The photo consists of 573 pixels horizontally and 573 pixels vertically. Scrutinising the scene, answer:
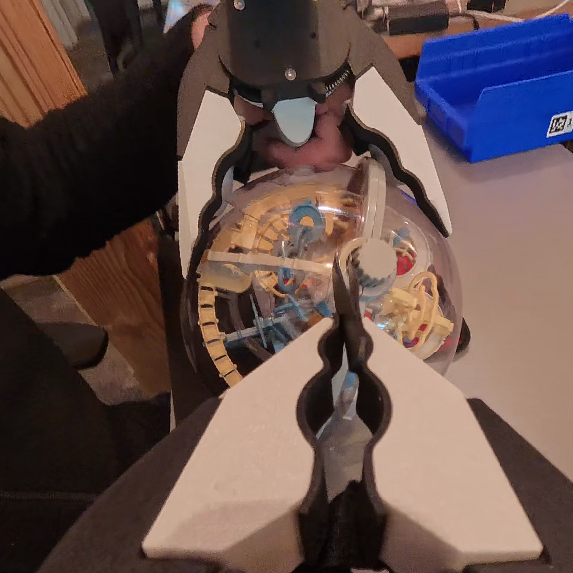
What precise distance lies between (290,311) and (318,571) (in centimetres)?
18.0

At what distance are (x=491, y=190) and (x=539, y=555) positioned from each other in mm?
592

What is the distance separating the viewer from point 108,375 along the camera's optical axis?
152.7cm

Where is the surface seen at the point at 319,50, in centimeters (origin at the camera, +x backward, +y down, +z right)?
(-25.2, -12.4, 2.2)

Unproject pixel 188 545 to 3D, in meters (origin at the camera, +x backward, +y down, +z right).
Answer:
(-0.061, 0.040, -0.015)

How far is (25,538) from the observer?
0.22 metres

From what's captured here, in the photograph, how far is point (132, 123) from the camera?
1.256ft

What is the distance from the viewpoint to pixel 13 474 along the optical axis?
0.792 ft

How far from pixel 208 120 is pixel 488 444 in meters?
0.23

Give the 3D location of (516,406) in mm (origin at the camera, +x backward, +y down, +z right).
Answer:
(-326, 104, 201)

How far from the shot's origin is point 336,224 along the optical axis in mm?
257

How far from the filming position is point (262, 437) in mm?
81

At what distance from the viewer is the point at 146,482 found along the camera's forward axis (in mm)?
73

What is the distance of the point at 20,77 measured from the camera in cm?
68.1

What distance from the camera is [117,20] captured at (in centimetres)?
216.6
